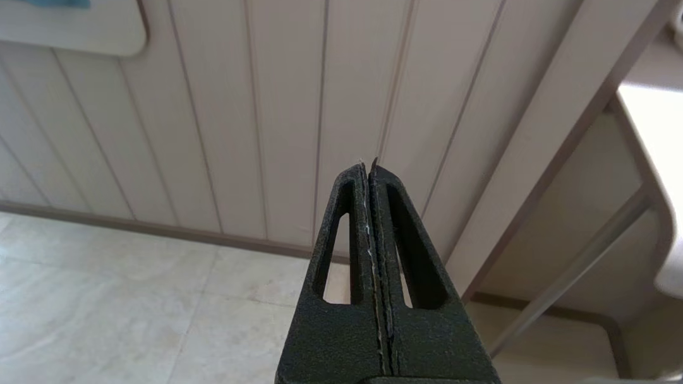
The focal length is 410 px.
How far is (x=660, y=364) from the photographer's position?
89.6cm

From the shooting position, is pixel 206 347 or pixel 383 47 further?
pixel 206 347

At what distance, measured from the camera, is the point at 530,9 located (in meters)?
0.570

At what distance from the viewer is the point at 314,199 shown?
0.929m

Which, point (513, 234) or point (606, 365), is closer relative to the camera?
point (513, 234)

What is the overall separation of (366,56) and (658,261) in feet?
1.538

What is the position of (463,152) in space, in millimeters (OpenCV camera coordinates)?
(228, -74, 773)

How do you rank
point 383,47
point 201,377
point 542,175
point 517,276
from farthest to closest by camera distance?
1. point 517,276
2. point 201,377
3. point 383,47
4. point 542,175

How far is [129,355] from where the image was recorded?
0.888 metres

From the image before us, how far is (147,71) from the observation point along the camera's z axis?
71.9 centimetres

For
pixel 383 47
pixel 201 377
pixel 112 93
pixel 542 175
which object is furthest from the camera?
pixel 201 377

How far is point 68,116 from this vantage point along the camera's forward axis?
2.692 ft

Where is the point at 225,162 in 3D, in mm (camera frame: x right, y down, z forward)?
(-245, -64, 873)

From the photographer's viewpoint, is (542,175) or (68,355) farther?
(68,355)

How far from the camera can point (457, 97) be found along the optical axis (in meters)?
0.688

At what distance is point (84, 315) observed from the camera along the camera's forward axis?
941mm

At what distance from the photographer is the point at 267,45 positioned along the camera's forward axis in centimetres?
65.9

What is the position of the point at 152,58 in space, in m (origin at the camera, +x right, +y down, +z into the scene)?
(-0.323, -0.229, 0.698)

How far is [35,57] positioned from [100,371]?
0.641 m

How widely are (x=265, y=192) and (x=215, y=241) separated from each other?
0.857 ft

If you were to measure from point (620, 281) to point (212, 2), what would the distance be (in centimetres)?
99.2

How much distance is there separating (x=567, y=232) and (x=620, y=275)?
0.171 metres

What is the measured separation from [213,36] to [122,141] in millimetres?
358
